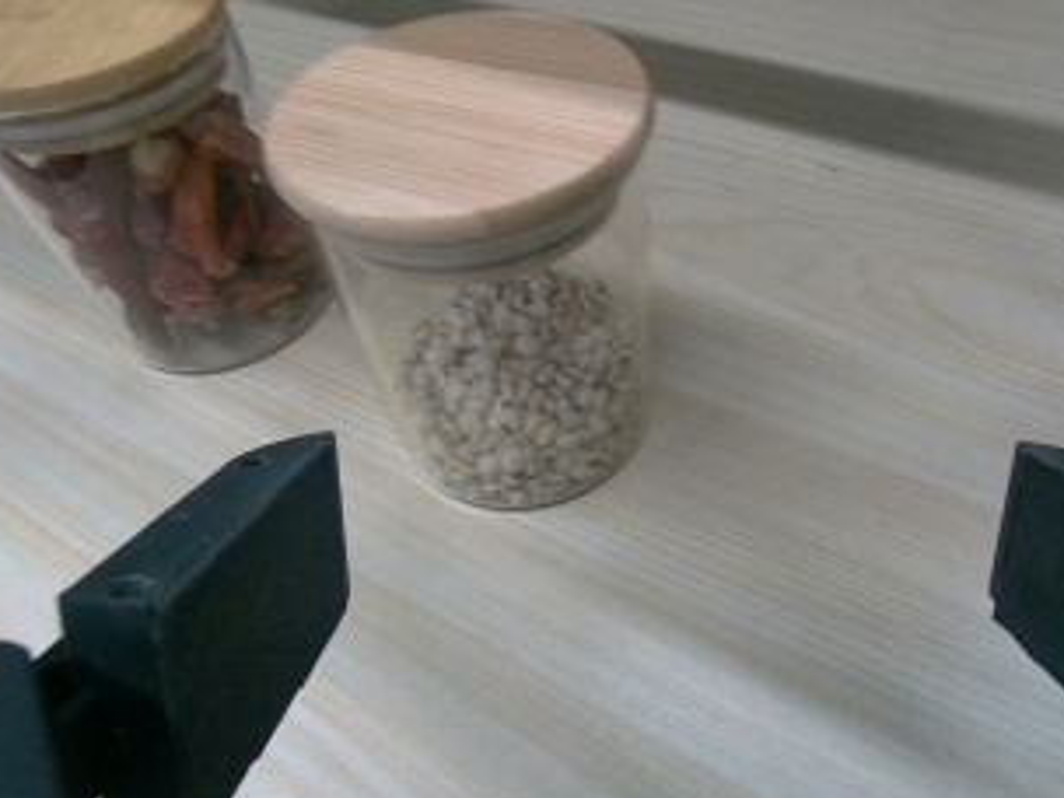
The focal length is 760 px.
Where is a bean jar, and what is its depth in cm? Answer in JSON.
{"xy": [89, 96], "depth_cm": 14.9}
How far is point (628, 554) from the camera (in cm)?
17.1
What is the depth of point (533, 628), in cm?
16.1
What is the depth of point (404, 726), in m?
0.15
